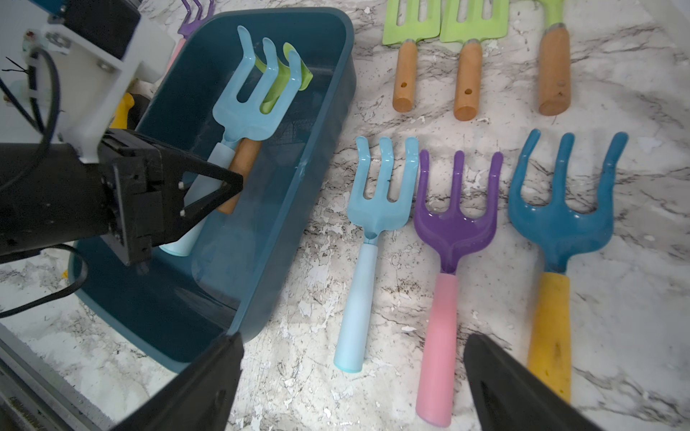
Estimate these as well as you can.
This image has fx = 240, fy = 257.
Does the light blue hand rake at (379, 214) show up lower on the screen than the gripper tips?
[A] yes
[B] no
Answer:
B
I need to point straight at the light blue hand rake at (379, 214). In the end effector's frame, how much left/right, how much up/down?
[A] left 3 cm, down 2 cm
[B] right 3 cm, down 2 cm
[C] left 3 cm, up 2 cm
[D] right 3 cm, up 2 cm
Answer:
B
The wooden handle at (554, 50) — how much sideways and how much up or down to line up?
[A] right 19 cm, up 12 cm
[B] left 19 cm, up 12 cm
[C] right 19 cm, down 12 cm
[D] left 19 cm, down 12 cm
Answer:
A
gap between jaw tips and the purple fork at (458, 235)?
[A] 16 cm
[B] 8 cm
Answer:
A
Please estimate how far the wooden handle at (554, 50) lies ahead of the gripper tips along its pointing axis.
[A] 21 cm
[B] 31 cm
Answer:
A
